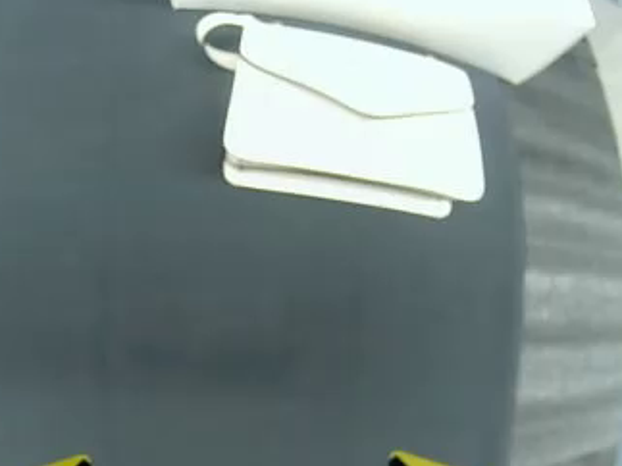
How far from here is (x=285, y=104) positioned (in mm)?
280

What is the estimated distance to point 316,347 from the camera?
1.044ft

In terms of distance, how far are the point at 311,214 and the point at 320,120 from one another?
8.5 centimetres

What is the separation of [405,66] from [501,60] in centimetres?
16.1

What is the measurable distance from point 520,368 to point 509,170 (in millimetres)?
195

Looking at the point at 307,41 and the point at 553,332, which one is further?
the point at 553,332

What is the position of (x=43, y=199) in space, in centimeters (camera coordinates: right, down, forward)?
(-22.8, -3.9, 30.0)

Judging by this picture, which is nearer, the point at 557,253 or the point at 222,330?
the point at 222,330

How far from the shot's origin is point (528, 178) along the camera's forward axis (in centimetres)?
38.9

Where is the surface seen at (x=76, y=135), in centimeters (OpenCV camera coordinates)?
(-20.3, -9.6, 31.5)

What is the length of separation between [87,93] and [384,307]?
328 mm

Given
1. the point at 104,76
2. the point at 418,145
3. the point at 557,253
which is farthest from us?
the point at 557,253

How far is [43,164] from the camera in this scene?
30.5 centimetres

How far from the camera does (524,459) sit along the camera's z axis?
0.336 metres

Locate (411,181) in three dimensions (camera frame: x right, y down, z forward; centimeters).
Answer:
(7.2, -3.8, 28.8)

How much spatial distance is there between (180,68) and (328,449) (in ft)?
1.184

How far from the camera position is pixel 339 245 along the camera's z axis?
33.7 cm

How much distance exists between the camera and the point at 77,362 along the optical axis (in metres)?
0.281

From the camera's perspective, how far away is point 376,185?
34.2 cm

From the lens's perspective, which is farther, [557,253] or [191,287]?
[557,253]

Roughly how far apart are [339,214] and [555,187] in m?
0.259

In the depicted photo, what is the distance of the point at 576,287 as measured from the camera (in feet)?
1.248

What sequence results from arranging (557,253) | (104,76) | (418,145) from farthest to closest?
(557,253) > (104,76) > (418,145)
